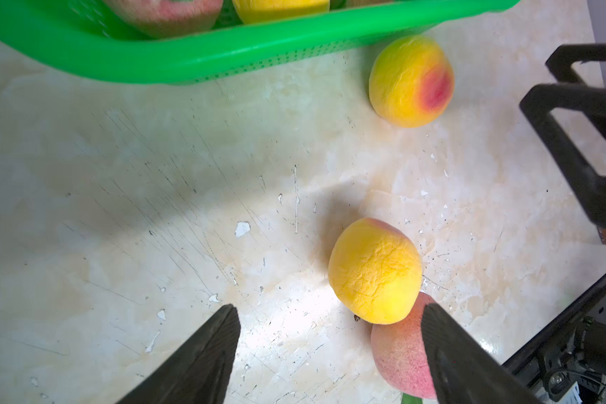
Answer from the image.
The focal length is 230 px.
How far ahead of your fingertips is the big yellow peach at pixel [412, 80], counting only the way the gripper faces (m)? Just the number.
0.145
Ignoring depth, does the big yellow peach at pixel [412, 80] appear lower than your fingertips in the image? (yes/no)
no
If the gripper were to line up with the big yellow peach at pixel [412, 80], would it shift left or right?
right
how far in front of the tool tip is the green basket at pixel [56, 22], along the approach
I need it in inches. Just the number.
1.9
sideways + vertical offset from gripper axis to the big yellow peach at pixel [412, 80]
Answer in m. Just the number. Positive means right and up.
[0.069, 0.074]
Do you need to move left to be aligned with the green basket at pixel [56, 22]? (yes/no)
yes
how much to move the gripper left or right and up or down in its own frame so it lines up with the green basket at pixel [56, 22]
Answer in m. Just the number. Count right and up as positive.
[-0.107, 0.101]
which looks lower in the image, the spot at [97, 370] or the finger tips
the spot at [97, 370]
